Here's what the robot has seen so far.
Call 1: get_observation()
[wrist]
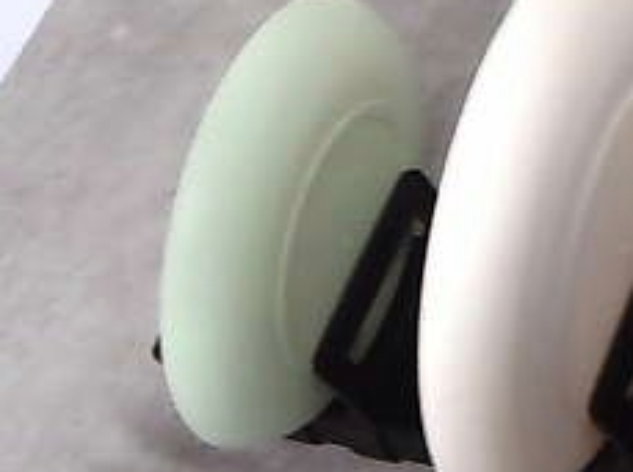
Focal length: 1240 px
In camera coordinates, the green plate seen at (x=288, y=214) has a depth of 0.473 meters.
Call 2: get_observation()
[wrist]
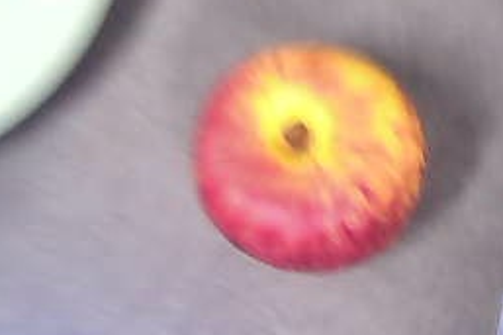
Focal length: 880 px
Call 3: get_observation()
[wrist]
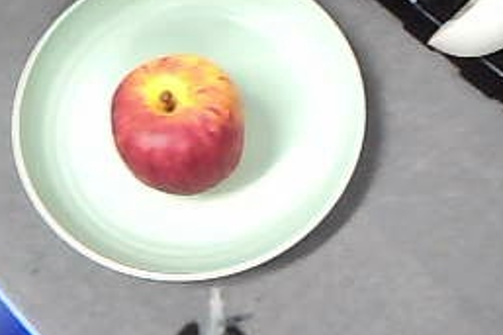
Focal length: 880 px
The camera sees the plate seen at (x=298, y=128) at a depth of 0.509 meters.
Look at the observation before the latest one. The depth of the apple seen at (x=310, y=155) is 0.269 meters.
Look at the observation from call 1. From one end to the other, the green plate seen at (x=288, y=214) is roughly 0.185 meters.
